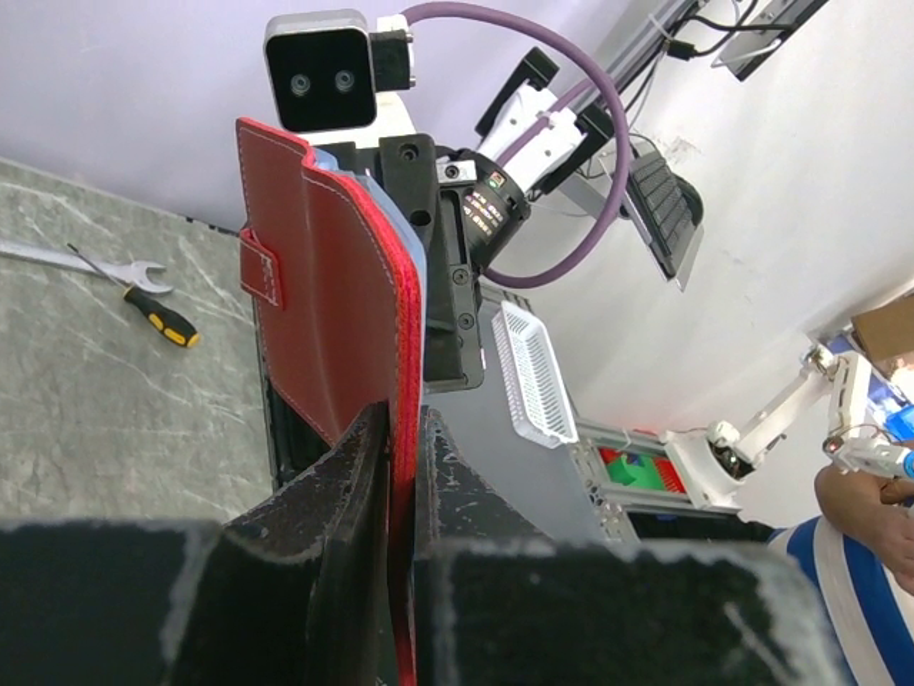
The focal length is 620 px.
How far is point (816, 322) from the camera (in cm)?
214.7
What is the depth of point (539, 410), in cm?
94.3
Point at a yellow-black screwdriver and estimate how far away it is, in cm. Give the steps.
Location: (173, 327)
Opposite edges: (69, 243), (195, 344)
Span in pixels = √((195 − 69)² + (344 − 243)²) = 161 px
Physical span ≈ 17.0 cm
Distance = focal length × physical span / span in pixels = 620 × 17.0 / 161 = 65.5 cm
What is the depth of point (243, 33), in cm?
65.4
